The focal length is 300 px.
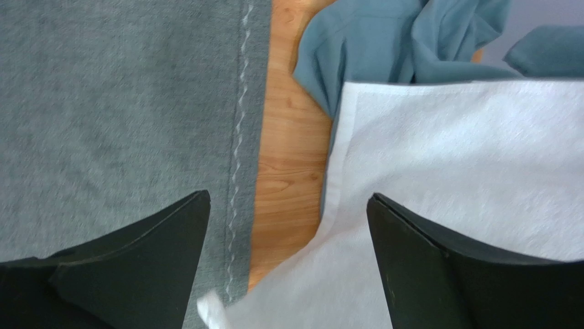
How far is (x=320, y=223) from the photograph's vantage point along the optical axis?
0.32 m

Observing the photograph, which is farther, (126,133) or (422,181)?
(422,181)

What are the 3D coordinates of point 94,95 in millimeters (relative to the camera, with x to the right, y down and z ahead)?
(-134, -47, 202)

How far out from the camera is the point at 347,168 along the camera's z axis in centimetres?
30.2

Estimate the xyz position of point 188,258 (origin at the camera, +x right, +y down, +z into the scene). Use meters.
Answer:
(-0.041, 0.039, 0.120)

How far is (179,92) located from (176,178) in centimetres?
7.0

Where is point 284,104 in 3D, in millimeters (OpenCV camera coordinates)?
(-3, -55, 278)

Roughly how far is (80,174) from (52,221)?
0.125ft

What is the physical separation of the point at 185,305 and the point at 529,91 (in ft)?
0.93

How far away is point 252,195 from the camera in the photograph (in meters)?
0.28

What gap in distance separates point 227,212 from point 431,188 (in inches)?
7.31

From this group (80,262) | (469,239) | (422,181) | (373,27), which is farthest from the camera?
(373,27)

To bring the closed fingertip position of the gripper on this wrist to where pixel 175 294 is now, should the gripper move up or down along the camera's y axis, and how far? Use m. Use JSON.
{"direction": "down", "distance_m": 0.030}

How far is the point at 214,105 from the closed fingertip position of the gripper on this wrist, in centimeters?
13.1

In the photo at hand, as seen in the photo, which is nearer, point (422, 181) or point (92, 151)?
point (92, 151)

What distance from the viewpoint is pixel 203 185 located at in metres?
0.26

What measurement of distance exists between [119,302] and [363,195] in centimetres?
25.3

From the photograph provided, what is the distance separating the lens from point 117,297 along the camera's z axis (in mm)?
72

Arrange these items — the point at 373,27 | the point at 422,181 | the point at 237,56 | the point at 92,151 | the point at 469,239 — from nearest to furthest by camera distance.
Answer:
the point at 469,239 < the point at 92,151 < the point at 237,56 < the point at 422,181 < the point at 373,27

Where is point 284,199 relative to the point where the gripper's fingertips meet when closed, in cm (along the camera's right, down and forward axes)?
(-0.3, 2.0, 15.2)

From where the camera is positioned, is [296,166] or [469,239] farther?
[296,166]

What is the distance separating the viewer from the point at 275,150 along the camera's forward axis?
0.28 meters

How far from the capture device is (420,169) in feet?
0.89

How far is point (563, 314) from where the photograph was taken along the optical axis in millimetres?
46

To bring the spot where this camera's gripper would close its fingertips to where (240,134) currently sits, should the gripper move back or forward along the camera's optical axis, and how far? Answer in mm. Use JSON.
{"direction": "forward", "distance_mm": 113}

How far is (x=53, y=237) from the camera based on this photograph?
208mm

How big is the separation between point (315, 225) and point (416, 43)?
21.9cm
